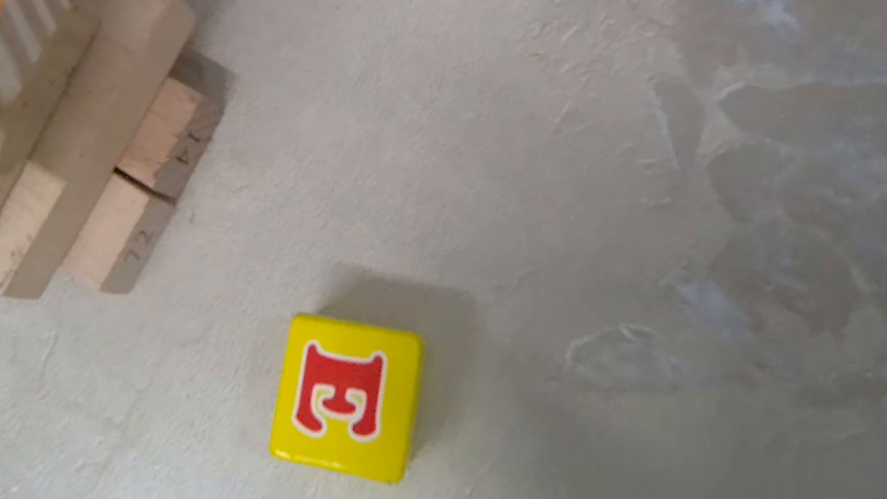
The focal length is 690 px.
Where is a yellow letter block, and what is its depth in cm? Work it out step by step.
Pixel: (346, 395)
Edge pixels: (280, 386), (417, 411)
Size in pixels = sqrt((417 - 280)**2 + (411 - 386)**2) = 139 px
Physical size ~ 2.9 cm
Distance = focal length * physical size / size in pixels = 690 * 2.9 / 139 = 14.4 cm
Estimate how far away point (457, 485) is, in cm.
15.6
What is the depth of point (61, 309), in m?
0.18
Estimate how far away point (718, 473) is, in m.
0.15
